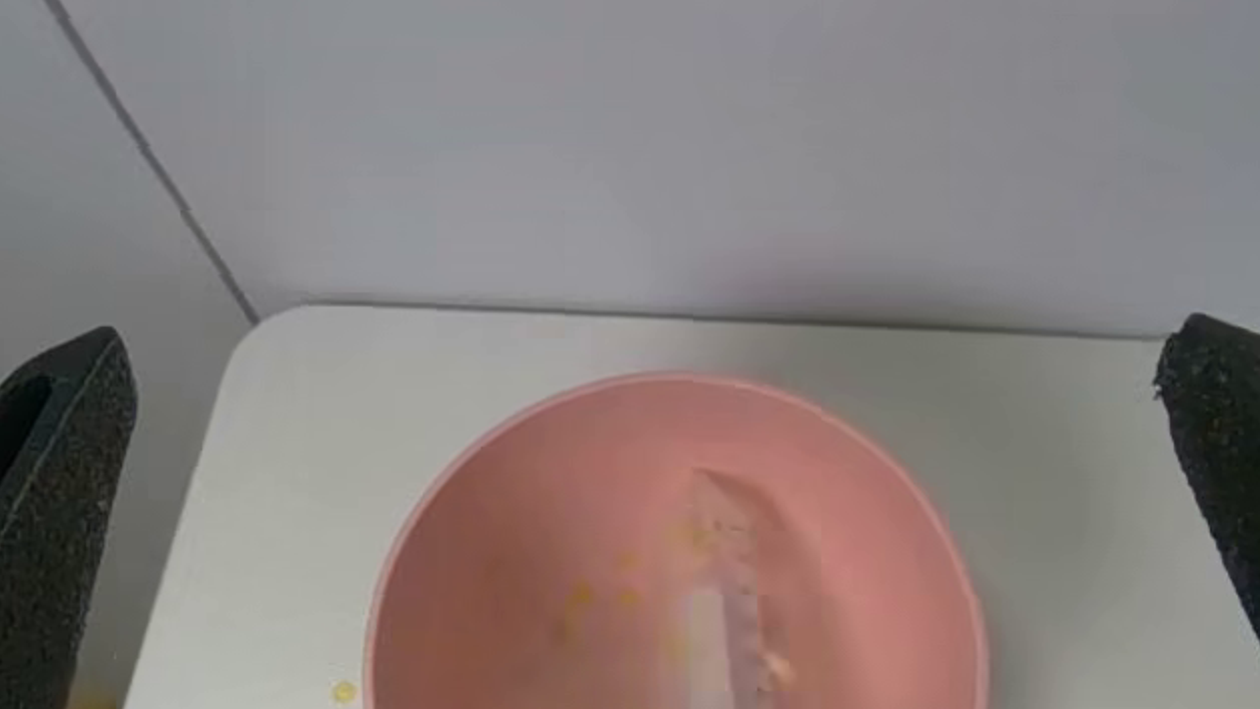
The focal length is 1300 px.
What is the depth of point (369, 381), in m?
0.457
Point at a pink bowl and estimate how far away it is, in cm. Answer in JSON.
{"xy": [515, 615], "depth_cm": 37.5}
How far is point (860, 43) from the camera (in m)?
0.316
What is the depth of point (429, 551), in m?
0.343
